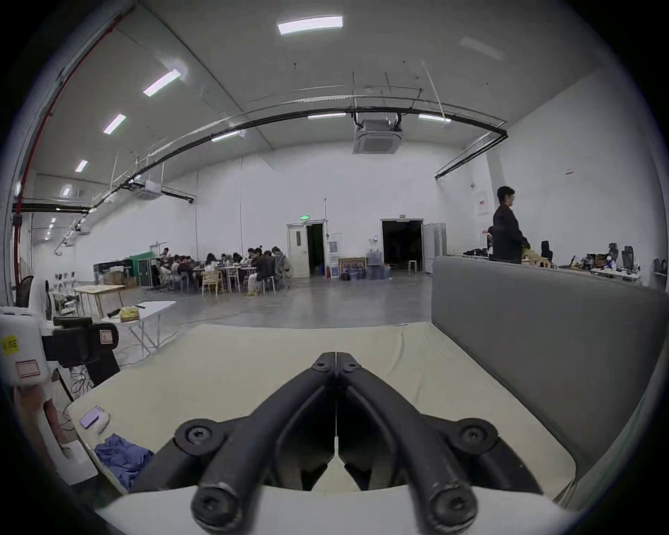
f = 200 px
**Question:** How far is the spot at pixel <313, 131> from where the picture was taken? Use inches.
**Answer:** It's about 231.7 in away.

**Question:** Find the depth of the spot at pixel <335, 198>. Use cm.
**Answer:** The depth is 695.2 cm.

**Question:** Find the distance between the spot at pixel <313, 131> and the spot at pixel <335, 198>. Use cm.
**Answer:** ~264.5 cm

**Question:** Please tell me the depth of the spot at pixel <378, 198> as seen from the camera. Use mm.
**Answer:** I'd say 6863 mm.

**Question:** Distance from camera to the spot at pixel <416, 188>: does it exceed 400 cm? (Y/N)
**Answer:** Y.

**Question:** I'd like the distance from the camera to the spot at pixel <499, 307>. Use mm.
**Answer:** The depth is 642 mm.

